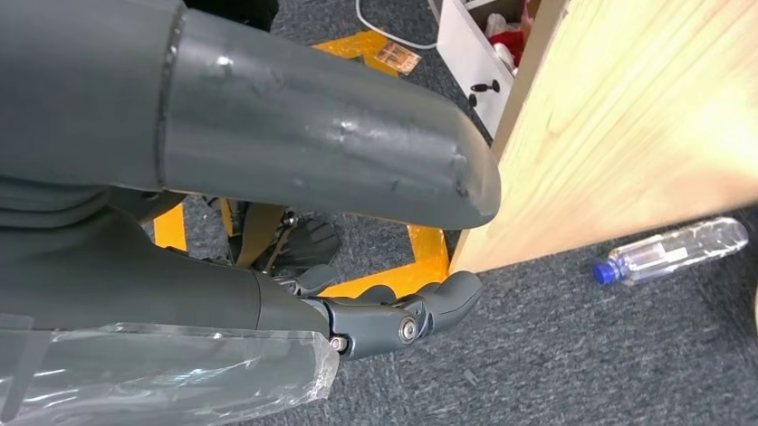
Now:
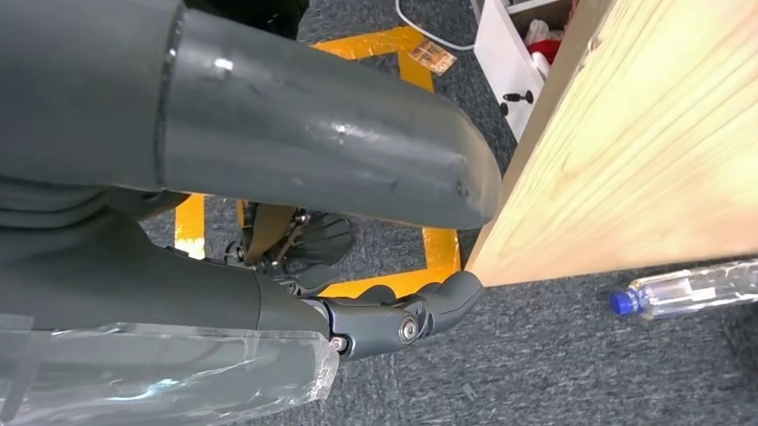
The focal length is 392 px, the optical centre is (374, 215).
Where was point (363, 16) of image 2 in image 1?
[326, 24]
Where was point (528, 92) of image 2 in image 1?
[494, 82]
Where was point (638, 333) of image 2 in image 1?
[622, 300]
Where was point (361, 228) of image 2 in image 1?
[347, 229]
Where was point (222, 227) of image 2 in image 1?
[205, 244]
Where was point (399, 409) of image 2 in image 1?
[404, 403]
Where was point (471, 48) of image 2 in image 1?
[434, 46]
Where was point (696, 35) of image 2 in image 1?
out of view
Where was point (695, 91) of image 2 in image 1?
[661, 37]
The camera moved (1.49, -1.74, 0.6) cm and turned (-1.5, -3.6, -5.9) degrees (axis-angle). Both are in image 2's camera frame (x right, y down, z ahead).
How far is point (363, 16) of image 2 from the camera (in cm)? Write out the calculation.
Match in image 1: (326, 24)
Lens distortion: small
Corrected for the turn = (326, 24) rotated by (1.5, 3.6, 5.9) degrees = (371, 9)
Parallax in x = 371 - 363 = 8 px, too small to triangulate
Depth: about 79.8 cm
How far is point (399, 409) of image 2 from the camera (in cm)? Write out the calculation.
Match in image 1: (404, 403)
Lens distortion: small
Corrected for the turn = (404, 403) rotated by (1.5, 3.6, 5.9) degrees = (409, 395)
Parallax in y = 395 - 409 = -14 px
Pixels from centre = 395 - 215 = 180 px
Depth = (focal length * move down - pixels from centre * move ahead) / parallax = (392 * (-1.74) - 180 * 0.6) / (-14) = (-682.08 - 108) / (-14) = -790.08 / (-14) = 56.4 cm
